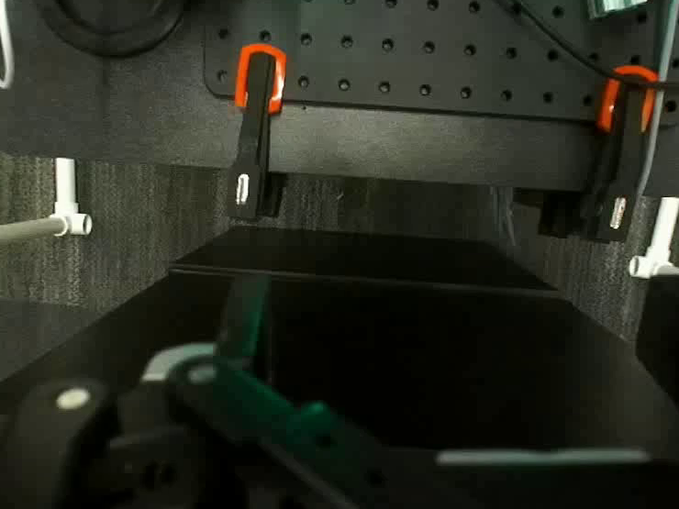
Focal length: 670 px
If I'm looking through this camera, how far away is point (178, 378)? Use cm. 11.0 centimeters.
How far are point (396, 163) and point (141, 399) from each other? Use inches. 14.7 inches.
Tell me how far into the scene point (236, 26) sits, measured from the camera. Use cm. 45.1 centimeters.
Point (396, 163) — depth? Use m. 0.469 meters.
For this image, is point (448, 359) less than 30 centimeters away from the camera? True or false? False.
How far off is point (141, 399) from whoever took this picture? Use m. 0.114 meters.
